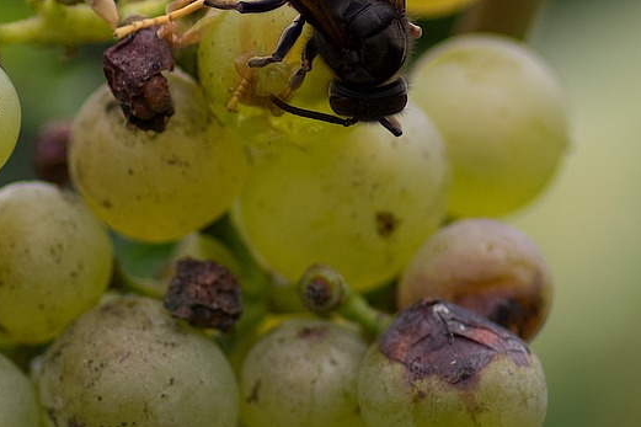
Depth reading at the green grape at pixel column 345, row 198 in millimeters? No need to be exact. Don't use digits.
one hundred fifty-five millimetres

how far is it the grape cluster at pixel column 260, row 394 to the green grape at pixel column 345, row 198
Measure in millimeters. No need to be exact. Don't use digits.
fifteen millimetres

Tell me how far it is between the spot at column 363, row 192 and the spot at column 503, row 400. Measure in millimeters. No need to be exact. Don't use digits.
twenty millimetres

What is the depth value of the spot at column 363, row 192 in millimeters? No need to be exact. Don't use digits.
one hundred fifty-five millimetres

